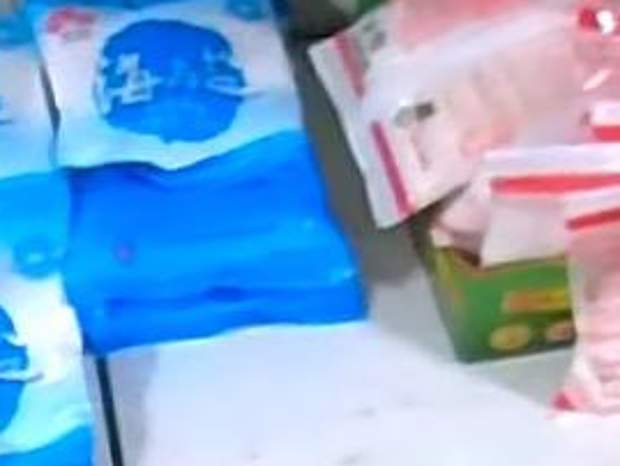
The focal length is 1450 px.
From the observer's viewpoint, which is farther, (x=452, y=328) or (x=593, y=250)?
(x=452, y=328)

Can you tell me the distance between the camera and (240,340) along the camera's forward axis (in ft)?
2.056

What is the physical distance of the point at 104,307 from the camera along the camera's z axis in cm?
58.9

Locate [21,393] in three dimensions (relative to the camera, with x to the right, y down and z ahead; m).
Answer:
(-0.116, 0.064, 0.574)

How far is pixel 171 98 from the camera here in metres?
0.621

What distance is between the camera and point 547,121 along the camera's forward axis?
564 mm

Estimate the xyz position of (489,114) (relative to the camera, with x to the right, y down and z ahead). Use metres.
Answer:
(0.071, -0.047, 0.586)

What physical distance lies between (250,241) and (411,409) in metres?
0.097

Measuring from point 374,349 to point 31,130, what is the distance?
175 millimetres

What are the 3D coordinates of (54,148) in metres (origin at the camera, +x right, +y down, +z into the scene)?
(-0.110, -0.036, 0.618)

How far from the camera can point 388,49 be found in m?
0.617

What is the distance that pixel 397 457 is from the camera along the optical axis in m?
0.584

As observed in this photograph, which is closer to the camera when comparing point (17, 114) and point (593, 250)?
point (593, 250)

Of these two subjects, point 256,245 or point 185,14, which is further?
point 185,14

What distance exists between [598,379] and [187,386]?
0.556 ft

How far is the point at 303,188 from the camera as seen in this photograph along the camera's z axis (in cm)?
60.7

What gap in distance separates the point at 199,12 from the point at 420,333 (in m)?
0.175

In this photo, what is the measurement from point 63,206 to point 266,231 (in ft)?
0.275

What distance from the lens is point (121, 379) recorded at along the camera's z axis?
62.0cm

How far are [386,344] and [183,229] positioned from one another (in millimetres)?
104

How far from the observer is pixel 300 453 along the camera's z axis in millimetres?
591
